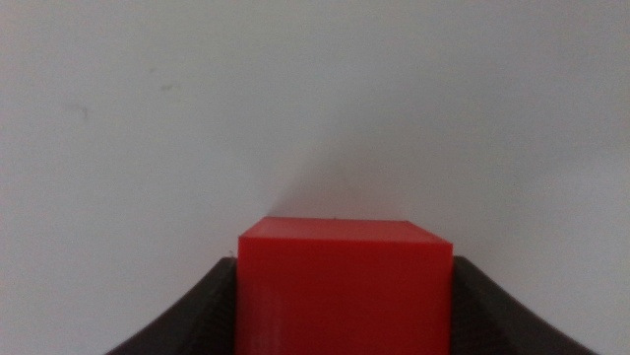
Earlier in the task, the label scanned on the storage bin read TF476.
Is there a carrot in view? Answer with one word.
No
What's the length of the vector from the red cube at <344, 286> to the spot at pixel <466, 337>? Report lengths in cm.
Approx. 3.0 centimeters.
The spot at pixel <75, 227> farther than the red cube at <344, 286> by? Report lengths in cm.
Approx. 5.2 centimeters.
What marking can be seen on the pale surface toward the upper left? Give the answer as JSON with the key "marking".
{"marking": "faint dark smudges"}
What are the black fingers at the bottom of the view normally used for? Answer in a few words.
Gripping and holding objects
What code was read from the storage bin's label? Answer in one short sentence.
The storage bin's label read TF476.
